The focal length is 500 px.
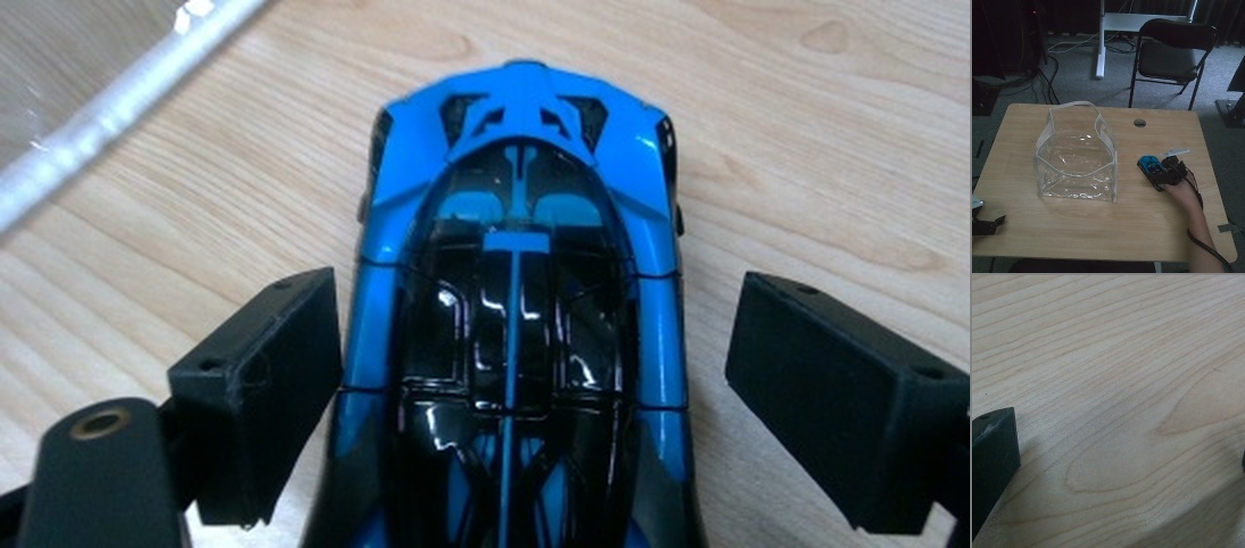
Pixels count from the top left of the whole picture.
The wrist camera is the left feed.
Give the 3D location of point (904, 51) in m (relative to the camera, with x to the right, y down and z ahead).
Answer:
(0.122, -0.065, 0.143)

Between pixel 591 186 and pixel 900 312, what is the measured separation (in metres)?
0.084

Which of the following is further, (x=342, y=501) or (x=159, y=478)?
(x=342, y=501)

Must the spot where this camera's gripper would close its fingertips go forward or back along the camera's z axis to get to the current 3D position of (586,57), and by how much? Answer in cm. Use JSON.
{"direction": "forward", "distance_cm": 3.5}

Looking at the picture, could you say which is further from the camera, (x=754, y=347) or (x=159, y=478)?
(x=754, y=347)

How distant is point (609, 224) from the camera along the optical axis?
0.278 feet

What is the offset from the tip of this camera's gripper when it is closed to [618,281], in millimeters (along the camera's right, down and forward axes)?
(13, -7, -31)

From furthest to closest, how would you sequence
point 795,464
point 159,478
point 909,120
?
point 909,120 → point 795,464 → point 159,478

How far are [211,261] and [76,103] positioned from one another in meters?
0.076

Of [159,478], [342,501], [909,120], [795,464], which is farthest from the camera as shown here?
[909,120]

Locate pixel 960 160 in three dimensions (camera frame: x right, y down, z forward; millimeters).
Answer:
(123, -30, 128)

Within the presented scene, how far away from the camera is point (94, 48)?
0.159 metres

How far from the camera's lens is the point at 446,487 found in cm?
7.2

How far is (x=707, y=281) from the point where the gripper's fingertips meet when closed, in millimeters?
46

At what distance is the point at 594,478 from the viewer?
7.2 centimetres

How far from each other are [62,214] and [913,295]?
21.8 centimetres

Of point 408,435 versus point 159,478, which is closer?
point 159,478

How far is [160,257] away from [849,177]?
0.590 ft

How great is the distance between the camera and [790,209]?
0.125 meters

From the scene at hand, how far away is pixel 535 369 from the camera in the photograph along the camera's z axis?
0.247 ft

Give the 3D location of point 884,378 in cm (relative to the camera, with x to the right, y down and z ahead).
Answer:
(5.0, 1.3, 6.1)

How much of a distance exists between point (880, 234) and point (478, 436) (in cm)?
11.4

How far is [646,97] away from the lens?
0.141m

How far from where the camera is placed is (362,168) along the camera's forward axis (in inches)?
5.36

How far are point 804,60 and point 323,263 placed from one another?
147 mm

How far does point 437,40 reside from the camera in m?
0.153

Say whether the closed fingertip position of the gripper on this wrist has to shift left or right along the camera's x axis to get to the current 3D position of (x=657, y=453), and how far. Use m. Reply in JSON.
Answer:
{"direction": "right", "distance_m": 0.017}
